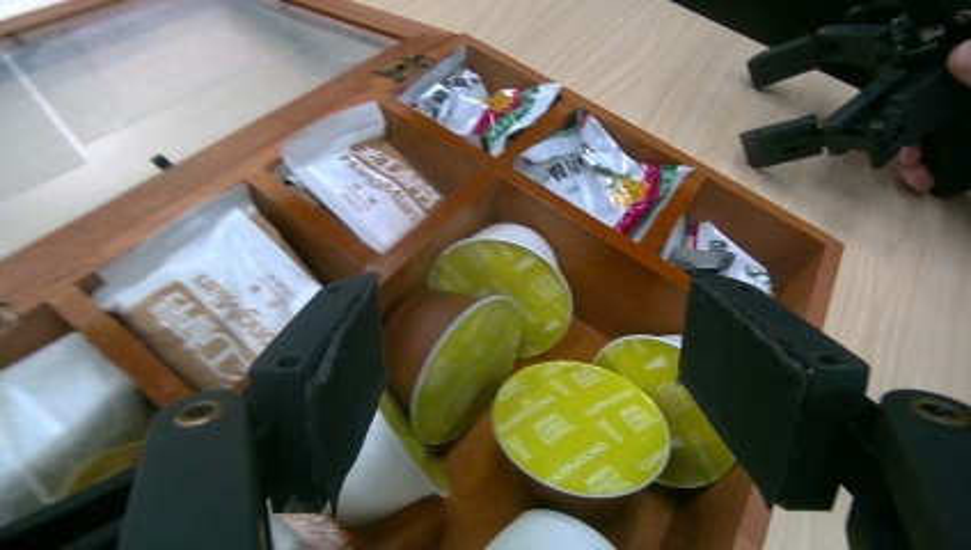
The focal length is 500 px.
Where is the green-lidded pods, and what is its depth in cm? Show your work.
Position in the image: (580, 425)
Endpoints: (499, 393), (662, 467)
Size in pixels = sqrt((662 - 499)^2 + (467 - 393)^2) = 179 px
True size ≈ 5.2 cm
Distance = focal length * true size / size in pixels = 500 * 5.2 / 179 = 14.5 cm
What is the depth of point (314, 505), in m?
0.068
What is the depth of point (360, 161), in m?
0.192
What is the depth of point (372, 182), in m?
0.187
